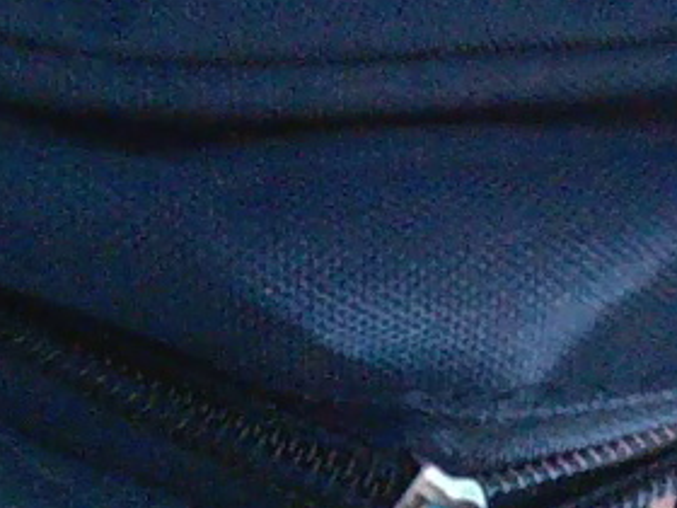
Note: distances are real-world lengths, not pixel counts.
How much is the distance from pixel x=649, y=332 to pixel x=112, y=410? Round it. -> Approx. 6cm
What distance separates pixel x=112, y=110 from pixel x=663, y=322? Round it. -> Approx. 6cm
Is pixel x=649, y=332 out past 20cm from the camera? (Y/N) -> N
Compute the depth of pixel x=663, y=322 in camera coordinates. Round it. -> Approx. 9cm
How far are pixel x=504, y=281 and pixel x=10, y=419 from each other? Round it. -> Approx. 6cm
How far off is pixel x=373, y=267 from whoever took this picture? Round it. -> Approx. 9cm
